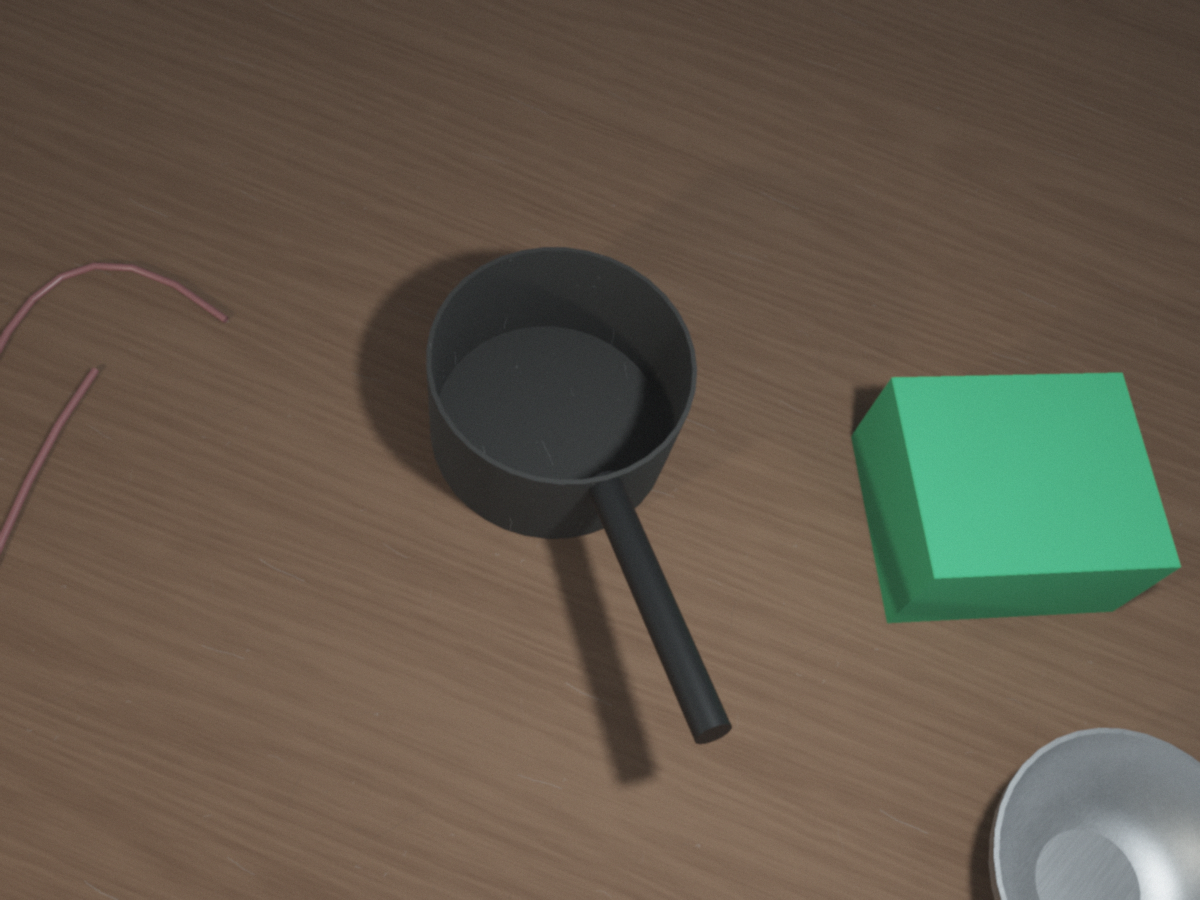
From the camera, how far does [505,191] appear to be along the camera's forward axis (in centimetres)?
95.4

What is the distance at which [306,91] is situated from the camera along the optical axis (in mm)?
972

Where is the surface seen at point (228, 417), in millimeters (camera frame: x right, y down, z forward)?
(-249, -22, 846)

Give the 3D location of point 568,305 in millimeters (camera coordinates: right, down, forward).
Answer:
(-22, -101, 878)

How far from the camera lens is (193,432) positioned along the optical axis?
33.01 inches

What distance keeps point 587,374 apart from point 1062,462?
32.2 centimetres

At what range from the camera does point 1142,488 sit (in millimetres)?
805

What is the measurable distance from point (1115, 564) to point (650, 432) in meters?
0.311

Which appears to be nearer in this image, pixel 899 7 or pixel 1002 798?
pixel 1002 798

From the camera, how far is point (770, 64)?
3.420ft

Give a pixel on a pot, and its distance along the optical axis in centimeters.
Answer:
(571, 409), 87.6 centimeters

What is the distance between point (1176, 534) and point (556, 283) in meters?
0.474

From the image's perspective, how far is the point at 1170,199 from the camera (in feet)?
3.386

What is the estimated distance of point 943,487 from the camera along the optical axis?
78.7cm

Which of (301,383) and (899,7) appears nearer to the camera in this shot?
(301,383)

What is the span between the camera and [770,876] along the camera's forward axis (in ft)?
2.493

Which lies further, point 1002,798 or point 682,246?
point 682,246

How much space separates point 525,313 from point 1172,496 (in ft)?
1.587
